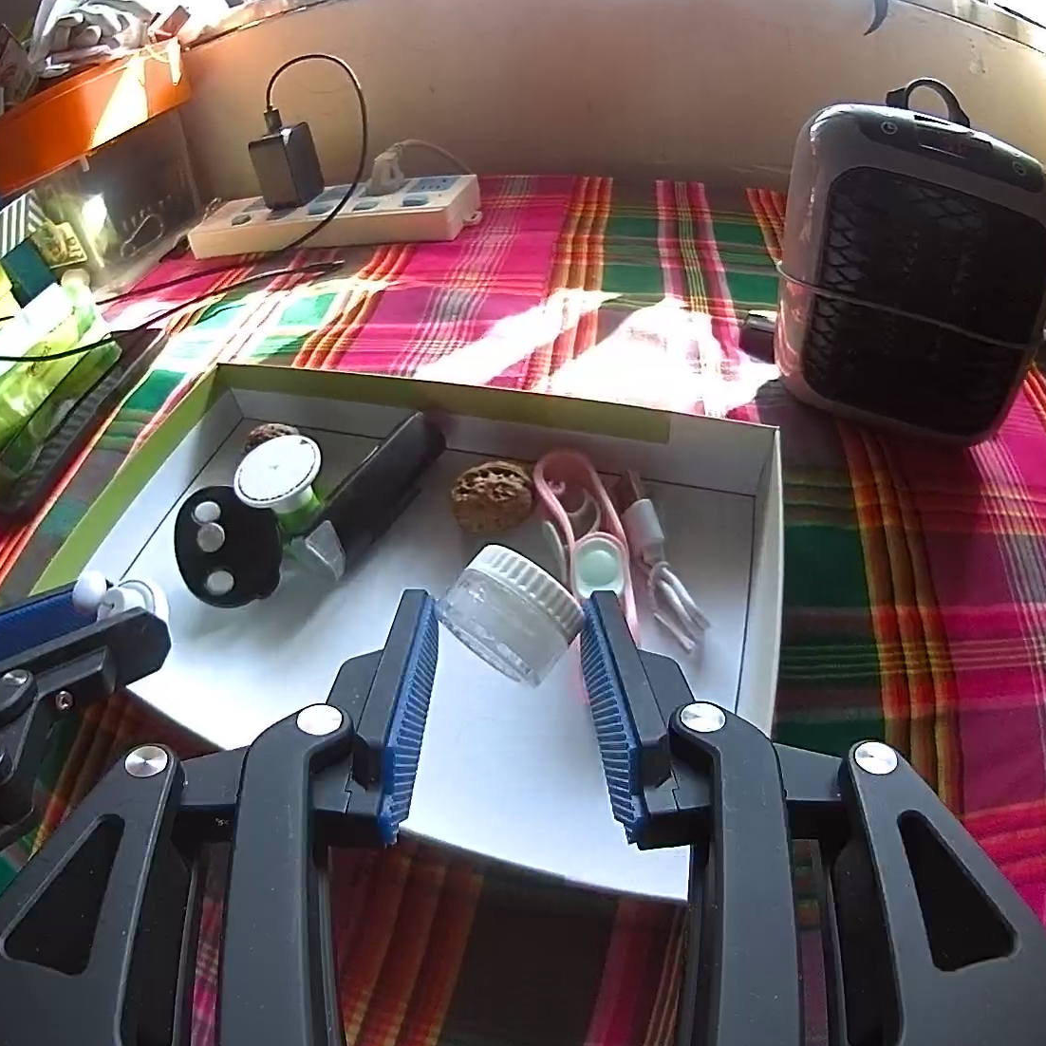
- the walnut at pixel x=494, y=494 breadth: 2.8 cm
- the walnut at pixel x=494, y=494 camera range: 19.2 cm
